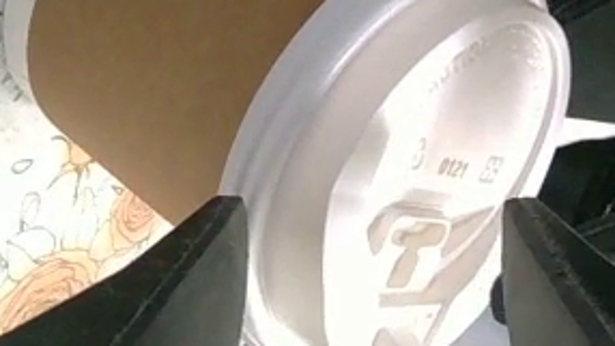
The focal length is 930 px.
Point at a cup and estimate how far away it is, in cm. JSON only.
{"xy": [289, 61], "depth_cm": 15.1}
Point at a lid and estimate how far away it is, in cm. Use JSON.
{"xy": [403, 121], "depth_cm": 15.8}
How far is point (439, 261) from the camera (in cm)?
18.3
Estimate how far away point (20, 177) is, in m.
0.228
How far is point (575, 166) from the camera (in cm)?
46.3
